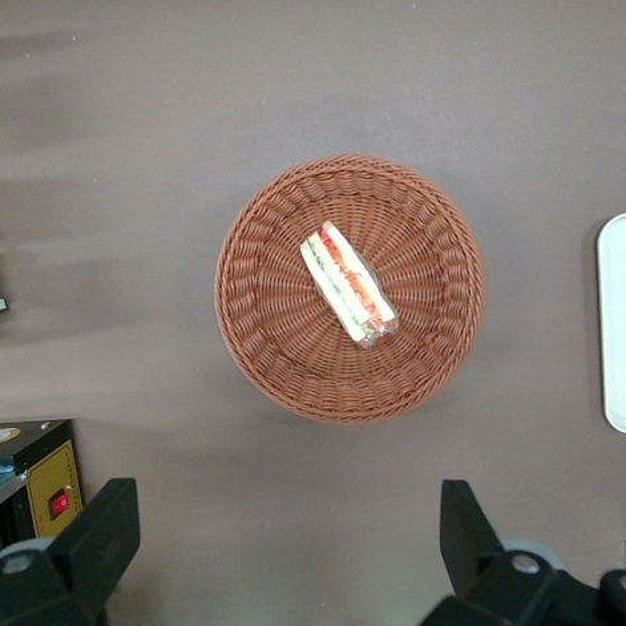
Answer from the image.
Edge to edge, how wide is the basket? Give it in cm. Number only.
29.3
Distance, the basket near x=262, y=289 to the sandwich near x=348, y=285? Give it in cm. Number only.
13.3
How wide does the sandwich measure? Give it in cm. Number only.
5.1
